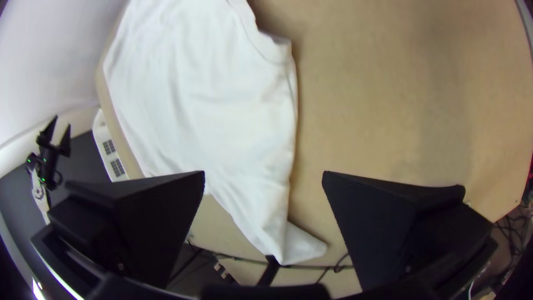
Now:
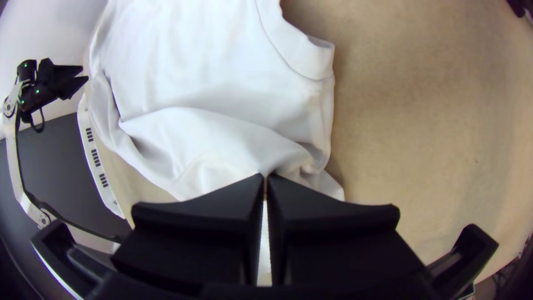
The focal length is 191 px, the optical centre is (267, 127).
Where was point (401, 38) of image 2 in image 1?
[336, 25]
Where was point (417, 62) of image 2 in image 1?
[350, 38]
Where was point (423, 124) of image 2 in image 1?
[363, 78]
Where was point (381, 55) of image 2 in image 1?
[323, 39]
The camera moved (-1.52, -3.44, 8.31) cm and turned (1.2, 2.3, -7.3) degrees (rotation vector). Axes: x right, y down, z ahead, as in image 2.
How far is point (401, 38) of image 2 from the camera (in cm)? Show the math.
In image 1: (336, 25)
Lens distortion: too large to triangulate
Estimated depth ≈ 10.2 cm
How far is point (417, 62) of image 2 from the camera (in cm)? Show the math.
In image 1: (350, 38)
Lens distortion: too large to triangulate
Estimated depth ≈ 10.1 cm
